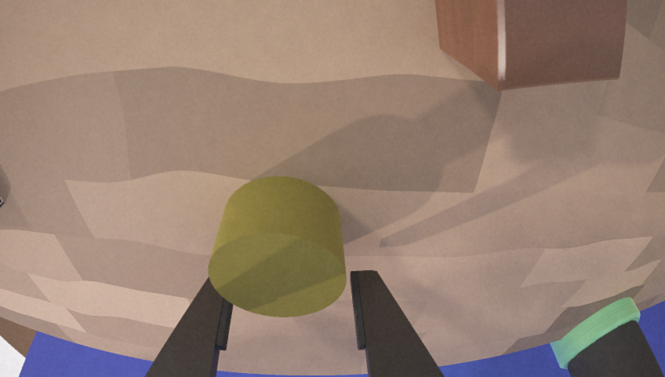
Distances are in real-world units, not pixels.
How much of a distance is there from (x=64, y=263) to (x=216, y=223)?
0.096 metres

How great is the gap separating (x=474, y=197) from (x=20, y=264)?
0.230 m

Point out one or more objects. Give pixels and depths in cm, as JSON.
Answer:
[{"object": "cylinder", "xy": [279, 249], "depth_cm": 8.0}]

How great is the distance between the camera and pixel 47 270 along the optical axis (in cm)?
12.2

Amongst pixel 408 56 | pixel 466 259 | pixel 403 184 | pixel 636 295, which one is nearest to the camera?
pixel 408 56

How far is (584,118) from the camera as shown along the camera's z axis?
0.086 meters

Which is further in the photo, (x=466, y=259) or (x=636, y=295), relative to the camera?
(x=636, y=295)

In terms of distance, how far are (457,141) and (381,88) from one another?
0.096 ft

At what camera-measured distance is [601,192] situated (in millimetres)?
108

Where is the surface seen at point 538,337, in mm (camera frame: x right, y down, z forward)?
(156, 113, 194)

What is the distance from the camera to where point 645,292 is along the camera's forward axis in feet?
0.623

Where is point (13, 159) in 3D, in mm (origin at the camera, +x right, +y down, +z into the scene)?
(-124, -11, 83)

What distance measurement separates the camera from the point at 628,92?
3.12 inches

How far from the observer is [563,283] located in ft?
0.488

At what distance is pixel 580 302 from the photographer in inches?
6.67

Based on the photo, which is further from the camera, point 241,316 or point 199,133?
point 241,316

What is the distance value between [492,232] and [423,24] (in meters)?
0.084

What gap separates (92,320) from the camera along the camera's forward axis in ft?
0.495
